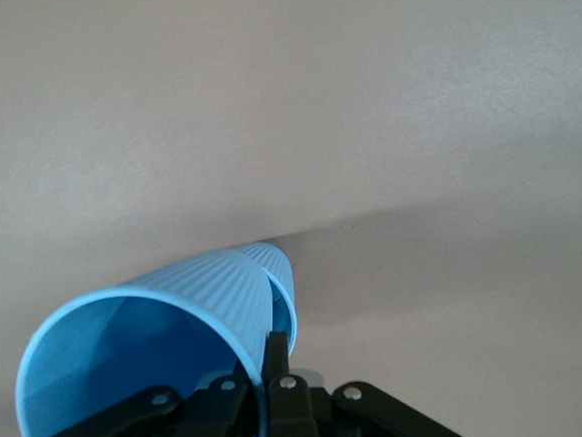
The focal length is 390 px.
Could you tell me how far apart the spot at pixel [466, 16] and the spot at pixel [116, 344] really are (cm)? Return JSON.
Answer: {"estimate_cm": 31.2}
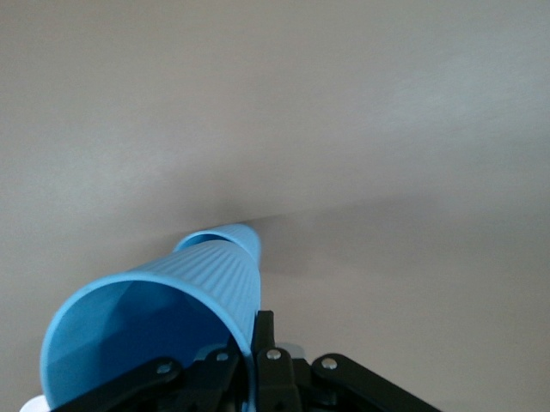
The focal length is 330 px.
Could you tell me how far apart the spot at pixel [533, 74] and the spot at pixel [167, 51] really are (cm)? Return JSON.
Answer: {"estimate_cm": 39.1}
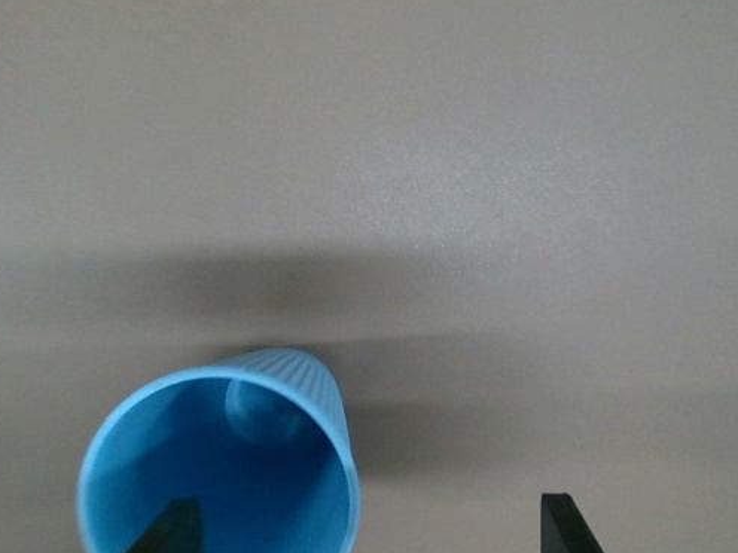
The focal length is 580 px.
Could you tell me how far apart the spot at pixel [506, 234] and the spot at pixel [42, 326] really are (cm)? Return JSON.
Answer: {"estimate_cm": 21.5}
